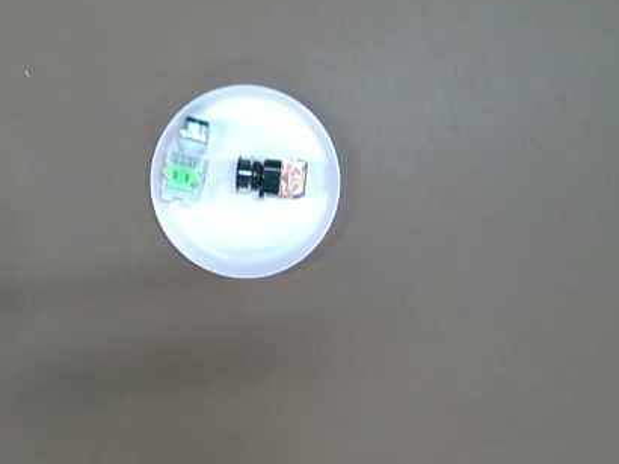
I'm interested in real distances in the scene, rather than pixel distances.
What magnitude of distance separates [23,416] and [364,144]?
466 millimetres

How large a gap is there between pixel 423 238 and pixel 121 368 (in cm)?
34.2

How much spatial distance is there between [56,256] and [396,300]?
353 millimetres

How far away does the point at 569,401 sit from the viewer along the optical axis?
610 mm

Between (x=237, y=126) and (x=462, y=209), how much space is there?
235 millimetres

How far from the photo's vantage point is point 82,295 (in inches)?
23.37

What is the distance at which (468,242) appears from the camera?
23.34 inches

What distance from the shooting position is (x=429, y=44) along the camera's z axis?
574 millimetres

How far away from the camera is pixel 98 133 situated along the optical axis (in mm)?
578

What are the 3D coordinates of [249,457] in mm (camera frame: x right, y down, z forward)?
(-64, 243, 613)

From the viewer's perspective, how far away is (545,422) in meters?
0.612

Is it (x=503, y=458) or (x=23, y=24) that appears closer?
(x=23, y=24)

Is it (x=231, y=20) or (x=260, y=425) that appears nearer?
(x=231, y=20)

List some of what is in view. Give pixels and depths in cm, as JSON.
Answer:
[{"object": "plate", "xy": [248, 248], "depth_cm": 58.9}]

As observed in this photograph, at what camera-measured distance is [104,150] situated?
1.901ft

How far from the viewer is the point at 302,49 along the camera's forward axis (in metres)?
0.573

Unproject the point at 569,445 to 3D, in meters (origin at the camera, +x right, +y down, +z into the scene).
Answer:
(0.273, 0.224, 0.615)
